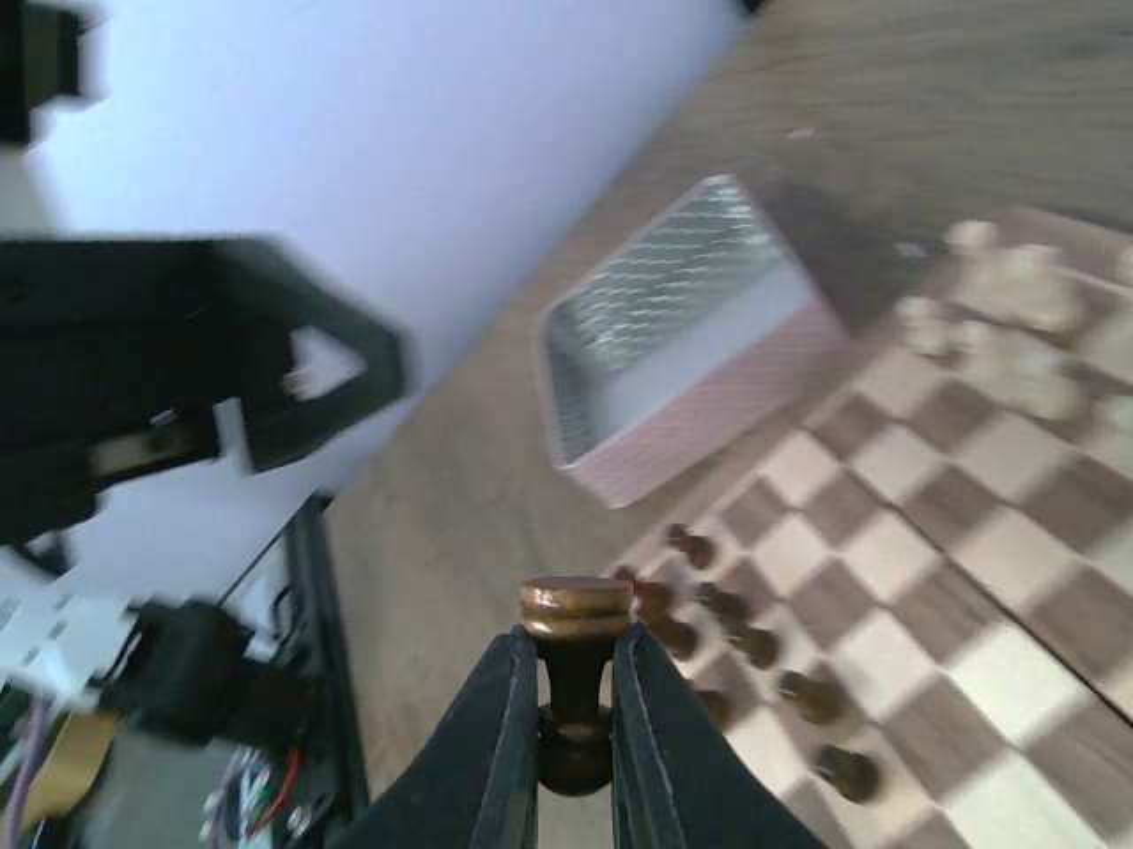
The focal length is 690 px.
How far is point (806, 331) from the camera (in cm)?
35.2
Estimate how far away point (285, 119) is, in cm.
63.2
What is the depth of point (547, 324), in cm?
52.1
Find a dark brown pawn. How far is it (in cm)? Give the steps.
Location: (852, 773)
Edge pixels: (822, 748), (876, 793)
Size in pixels = √((876 − 822)² + (793 − 748)²) = 70 px
Real size ≈ 2.3 cm
Distance from the camera = focal length × real size ÷ size in pixels = 690 × 2.3 ÷ 70 = 22.7 cm
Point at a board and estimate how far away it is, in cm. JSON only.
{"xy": [930, 540], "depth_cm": 26.2}
